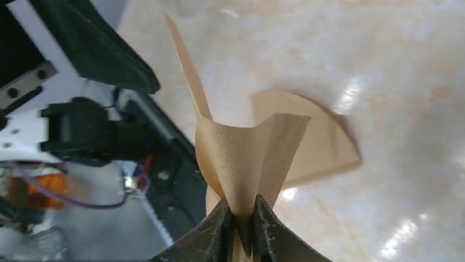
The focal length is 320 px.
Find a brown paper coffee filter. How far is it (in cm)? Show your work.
Position in the image: (245, 161)
Edges: (200, 168), (297, 148)
Span in pixels = √((297 - 200)² + (168 - 148)²) = 99 px
Actual span ≈ 4.5 cm
Depth = focal length × actual span / span in pixels = 320 × 4.5 / 99 = 14.5 cm
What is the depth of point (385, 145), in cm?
28.2
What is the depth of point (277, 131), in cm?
13.5
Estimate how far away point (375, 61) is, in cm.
29.2
